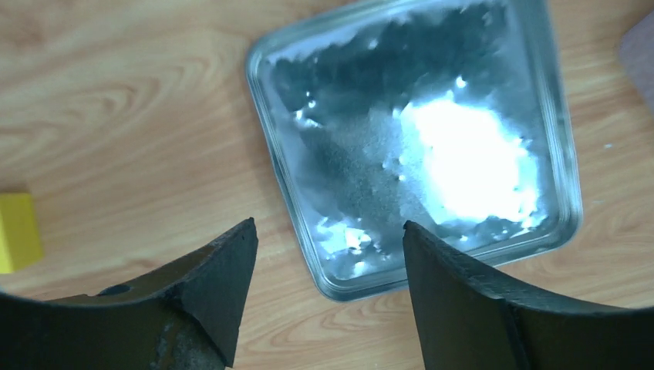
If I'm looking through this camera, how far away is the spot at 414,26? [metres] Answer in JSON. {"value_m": 0.21}
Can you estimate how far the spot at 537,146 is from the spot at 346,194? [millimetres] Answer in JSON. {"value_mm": 134}
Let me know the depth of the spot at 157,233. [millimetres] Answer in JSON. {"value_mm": 241}
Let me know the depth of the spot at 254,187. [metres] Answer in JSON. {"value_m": 0.23}
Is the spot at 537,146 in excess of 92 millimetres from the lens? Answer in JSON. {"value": true}
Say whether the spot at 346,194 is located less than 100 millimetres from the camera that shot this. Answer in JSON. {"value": false}
